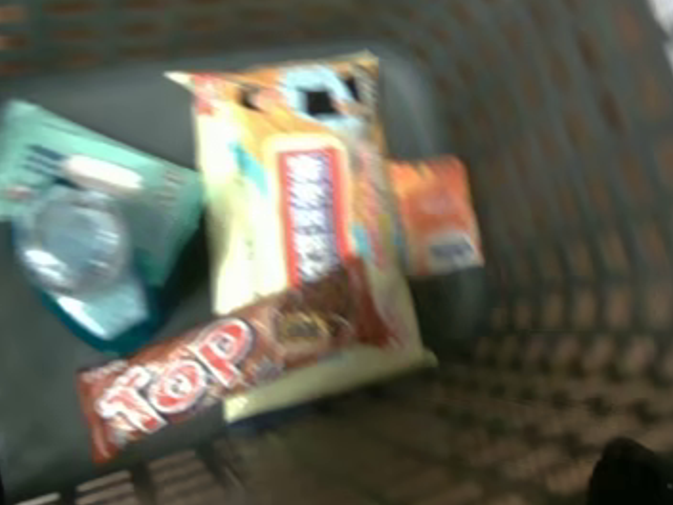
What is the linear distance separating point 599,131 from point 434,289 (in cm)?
13.8

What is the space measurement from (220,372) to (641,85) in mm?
259

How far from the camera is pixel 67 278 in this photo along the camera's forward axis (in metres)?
0.19

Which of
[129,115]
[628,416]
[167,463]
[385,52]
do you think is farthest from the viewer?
[385,52]

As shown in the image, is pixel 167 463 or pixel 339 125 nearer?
pixel 167 463

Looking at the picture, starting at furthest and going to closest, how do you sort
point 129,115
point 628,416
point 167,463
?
point 129,115 > point 167,463 > point 628,416

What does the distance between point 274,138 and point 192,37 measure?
0.262 ft

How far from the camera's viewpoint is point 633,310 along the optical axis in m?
0.34

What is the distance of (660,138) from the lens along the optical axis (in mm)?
312

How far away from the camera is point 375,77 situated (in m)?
0.42

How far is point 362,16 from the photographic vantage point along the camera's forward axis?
407 mm

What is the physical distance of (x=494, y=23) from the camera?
1.245 ft

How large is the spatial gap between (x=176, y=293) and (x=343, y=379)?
110 mm

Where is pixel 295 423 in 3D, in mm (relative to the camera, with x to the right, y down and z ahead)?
(-24, 96, 349)

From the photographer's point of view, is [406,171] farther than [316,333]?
Yes

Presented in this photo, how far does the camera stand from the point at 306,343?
0.35 m

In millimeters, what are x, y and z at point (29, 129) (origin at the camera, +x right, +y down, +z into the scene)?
(-170, -68, 330)

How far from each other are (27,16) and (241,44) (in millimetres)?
133

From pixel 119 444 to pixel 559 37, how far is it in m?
0.33

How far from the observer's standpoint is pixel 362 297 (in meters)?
0.37

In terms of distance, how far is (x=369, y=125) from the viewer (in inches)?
15.60

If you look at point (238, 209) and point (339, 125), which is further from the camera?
point (339, 125)

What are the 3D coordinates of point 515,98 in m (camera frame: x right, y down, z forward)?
(0.107, -0.093, 0.383)
